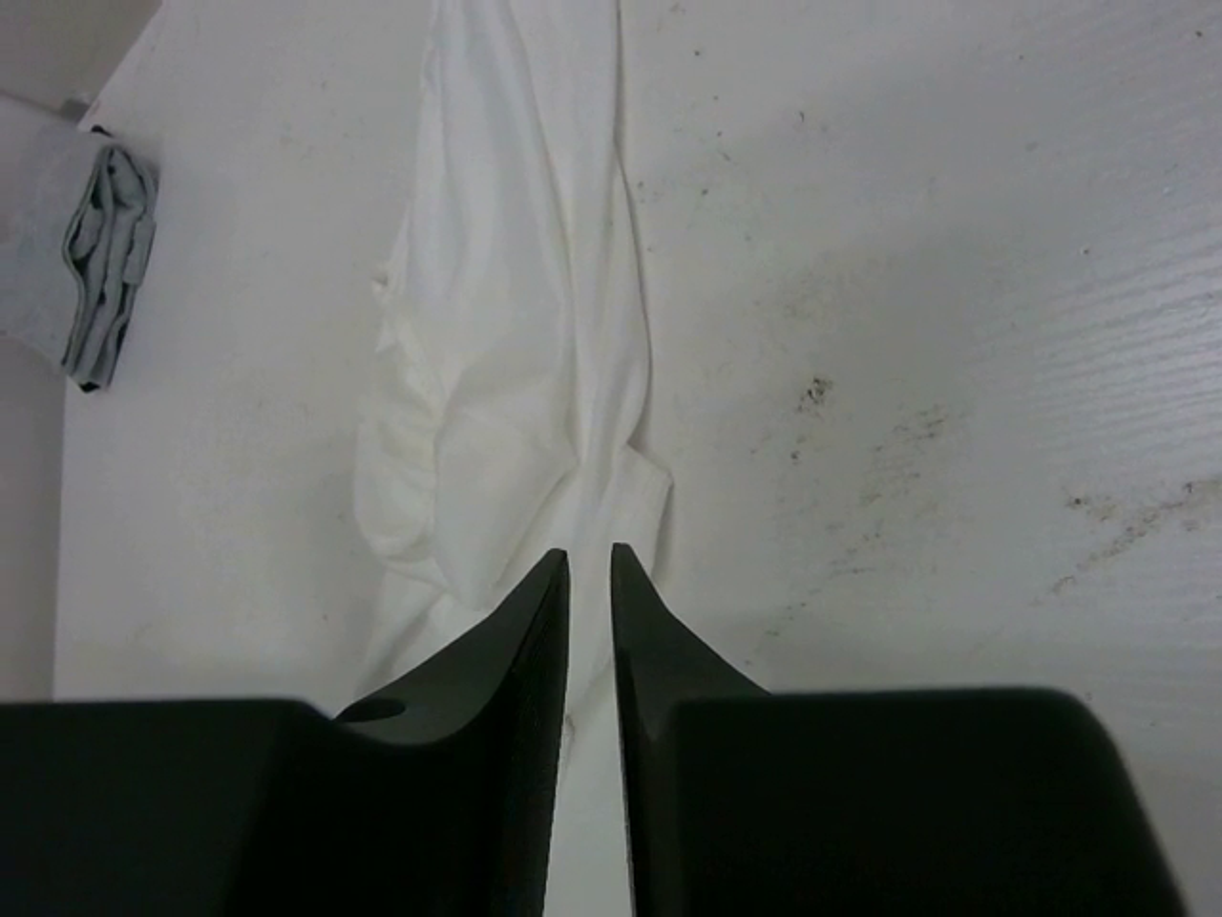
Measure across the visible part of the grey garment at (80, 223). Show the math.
Physical span ≈ 17.1 cm
Opposite edges: (46, 357), (104, 135)
Span in pixels = √((104 - 46)² + (357 - 135)²) = 229 px
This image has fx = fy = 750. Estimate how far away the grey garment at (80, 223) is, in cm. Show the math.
Distance = focal length × physical span / span in pixels = 750 × 17.1 / 229 = 56.0 cm
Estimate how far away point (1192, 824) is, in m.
0.145
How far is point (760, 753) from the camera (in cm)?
3.2
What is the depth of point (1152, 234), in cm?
15.6
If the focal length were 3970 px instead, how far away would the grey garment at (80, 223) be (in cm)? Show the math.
Distance = focal length × physical span / span in pixels = 3970 × 17.1 / 229 = 296.4 cm
